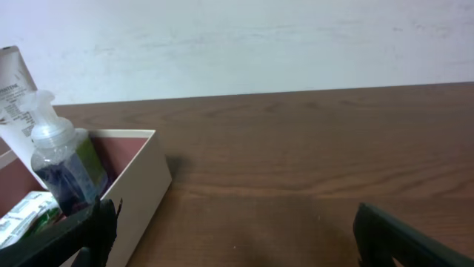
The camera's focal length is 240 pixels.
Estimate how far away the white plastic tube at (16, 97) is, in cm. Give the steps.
Physical size ≈ 14.3 cm
Opposite edges: (12, 46), (23, 163)
Size in pixels = √((23 - 12)² + (163 - 46)²) = 118 px
Distance = focal length · physical size / size in pixels = 240 · 14.3 / 118 = 29.1 cm
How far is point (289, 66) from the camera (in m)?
0.56
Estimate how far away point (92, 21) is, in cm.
56.0
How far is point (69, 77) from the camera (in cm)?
64.6
